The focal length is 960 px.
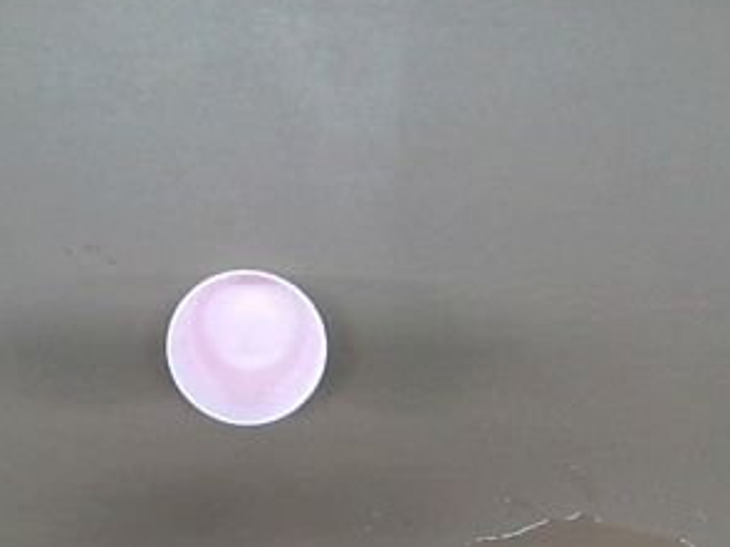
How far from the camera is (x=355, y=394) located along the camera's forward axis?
55.1cm

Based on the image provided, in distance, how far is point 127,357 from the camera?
0.535 m

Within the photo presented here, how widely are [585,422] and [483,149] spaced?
170 millimetres

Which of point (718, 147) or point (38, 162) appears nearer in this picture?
point (38, 162)

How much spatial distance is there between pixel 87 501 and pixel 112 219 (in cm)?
16.4

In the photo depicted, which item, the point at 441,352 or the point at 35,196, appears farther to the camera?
the point at 441,352

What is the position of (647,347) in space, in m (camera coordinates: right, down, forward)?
(0.164, 0.044, 0.566)

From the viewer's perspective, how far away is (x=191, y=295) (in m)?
0.507

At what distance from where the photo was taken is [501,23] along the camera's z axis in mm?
536

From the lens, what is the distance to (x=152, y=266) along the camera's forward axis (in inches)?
20.90

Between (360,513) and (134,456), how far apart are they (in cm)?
13.6

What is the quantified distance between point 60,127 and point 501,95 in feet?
0.784

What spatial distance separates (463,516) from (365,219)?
186 millimetres

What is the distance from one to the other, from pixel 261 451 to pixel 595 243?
0.225m

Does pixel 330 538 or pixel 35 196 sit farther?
pixel 330 538

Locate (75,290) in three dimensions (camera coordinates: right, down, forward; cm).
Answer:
(-16.1, 1.0, 52.8)

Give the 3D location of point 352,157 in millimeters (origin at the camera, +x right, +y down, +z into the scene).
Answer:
(-7, -63, 536)

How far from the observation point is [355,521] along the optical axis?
22.00 inches

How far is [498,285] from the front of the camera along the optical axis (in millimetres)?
553

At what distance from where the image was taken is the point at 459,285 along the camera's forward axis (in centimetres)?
55.0

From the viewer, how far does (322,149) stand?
53.4cm
